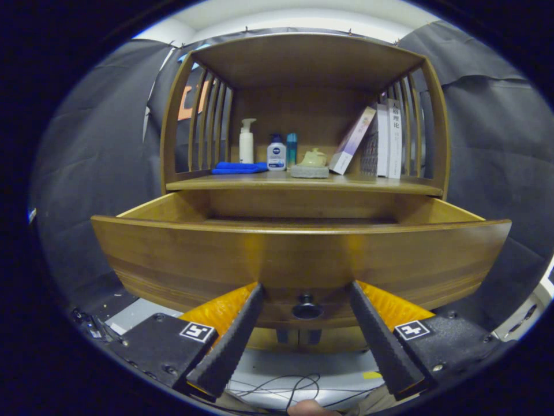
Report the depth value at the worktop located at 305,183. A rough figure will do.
The camera is 29 cm from the worktop located at 305,183.

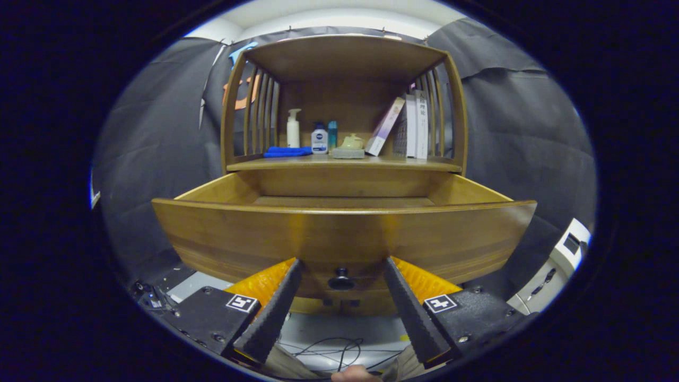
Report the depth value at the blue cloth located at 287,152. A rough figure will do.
The camera is 50 cm from the blue cloth located at 287,152.

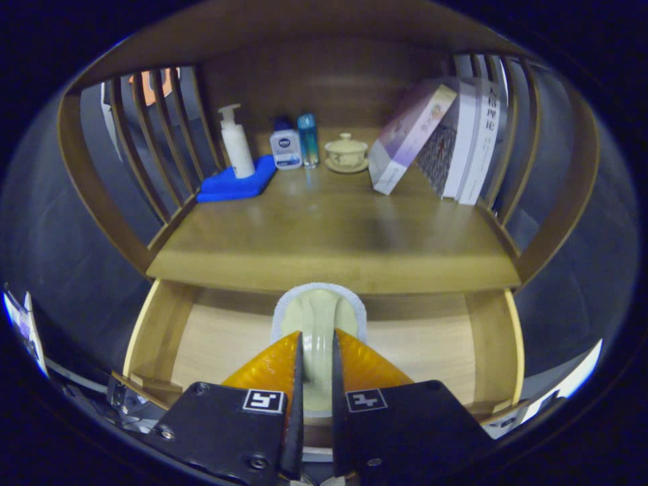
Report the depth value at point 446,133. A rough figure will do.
The camera is 26 cm from point 446,133.

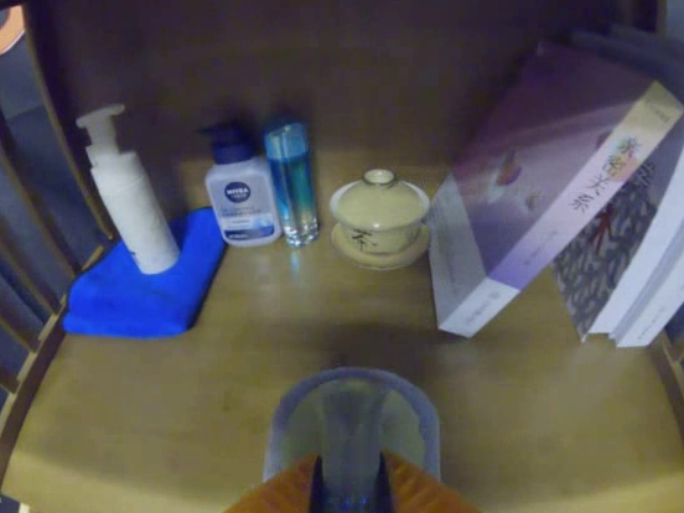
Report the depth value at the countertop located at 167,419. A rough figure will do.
The camera is 23 cm from the countertop located at 167,419.

